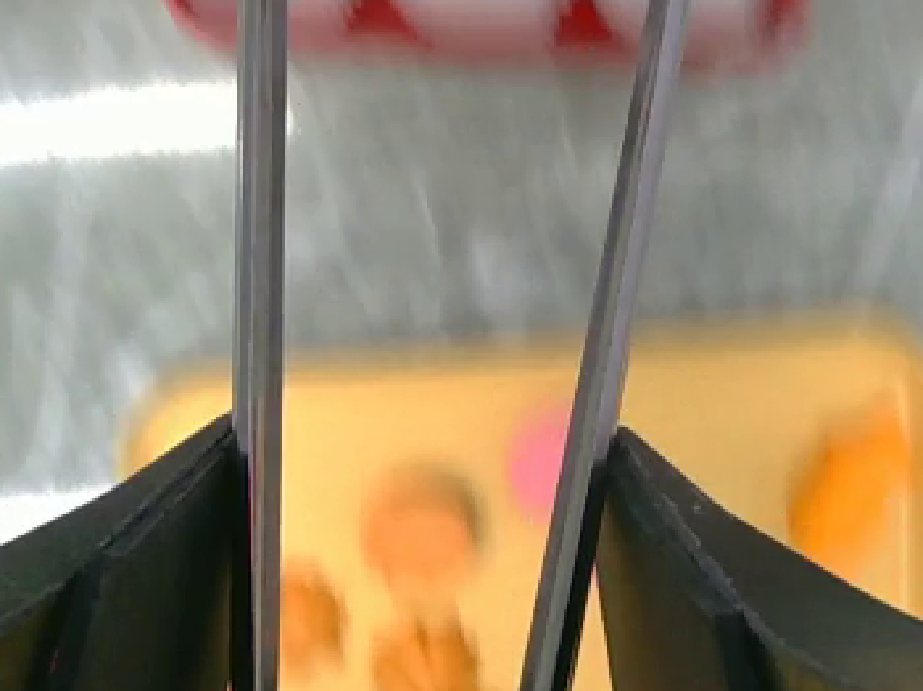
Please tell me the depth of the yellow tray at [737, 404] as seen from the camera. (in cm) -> Close to 39.7 cm.
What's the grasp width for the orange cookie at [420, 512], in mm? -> My estimate is 41 mm.
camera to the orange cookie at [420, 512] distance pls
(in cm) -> Its depth is about 37.0 cm.
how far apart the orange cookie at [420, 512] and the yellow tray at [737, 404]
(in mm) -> My estimate is 129 mm.
